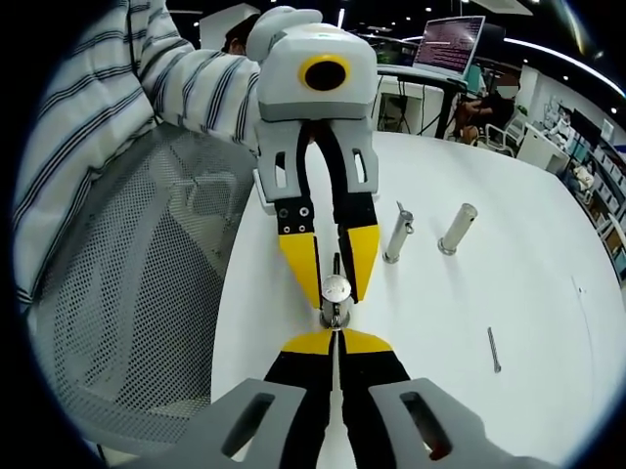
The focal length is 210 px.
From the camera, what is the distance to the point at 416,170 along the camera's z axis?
1.089ft

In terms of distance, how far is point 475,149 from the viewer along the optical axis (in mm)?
432

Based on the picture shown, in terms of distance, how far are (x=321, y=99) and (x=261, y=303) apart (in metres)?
0.176

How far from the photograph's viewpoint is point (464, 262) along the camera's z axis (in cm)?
20.9

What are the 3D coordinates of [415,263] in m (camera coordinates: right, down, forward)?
(0.097, 0.026, 0.211)

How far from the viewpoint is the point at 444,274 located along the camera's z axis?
0.659 feet

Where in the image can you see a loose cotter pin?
(495, 350)

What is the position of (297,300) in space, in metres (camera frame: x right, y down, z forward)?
(-0.026, 0.057, 0.187)

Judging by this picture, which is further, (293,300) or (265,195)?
(293,300)

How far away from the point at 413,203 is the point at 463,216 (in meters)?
0.101

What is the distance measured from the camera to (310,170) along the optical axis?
326 mm

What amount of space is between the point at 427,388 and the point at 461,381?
0.474 feet

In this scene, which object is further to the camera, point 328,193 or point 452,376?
point 328,193

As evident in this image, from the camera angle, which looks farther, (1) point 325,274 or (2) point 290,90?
(1) point 325,274

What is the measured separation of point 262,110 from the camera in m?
0.112

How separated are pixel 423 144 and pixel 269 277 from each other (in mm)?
442

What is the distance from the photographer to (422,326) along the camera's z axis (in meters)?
0.166

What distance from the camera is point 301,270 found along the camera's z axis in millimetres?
116
